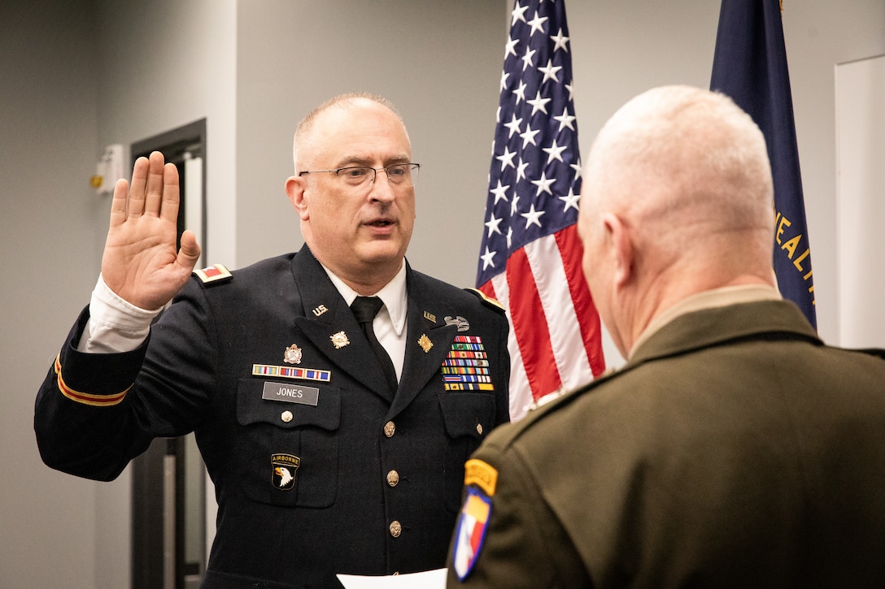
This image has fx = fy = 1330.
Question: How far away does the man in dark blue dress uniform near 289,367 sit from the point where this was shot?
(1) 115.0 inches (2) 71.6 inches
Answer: (2)

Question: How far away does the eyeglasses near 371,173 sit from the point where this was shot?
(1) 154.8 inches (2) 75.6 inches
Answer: (2)

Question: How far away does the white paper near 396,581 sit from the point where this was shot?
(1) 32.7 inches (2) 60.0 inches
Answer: (2)

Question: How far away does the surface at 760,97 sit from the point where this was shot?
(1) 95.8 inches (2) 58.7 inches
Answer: (1)

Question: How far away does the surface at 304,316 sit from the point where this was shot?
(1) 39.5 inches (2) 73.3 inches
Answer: (2)

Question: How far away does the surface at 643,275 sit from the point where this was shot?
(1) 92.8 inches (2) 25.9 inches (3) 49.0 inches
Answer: (3)

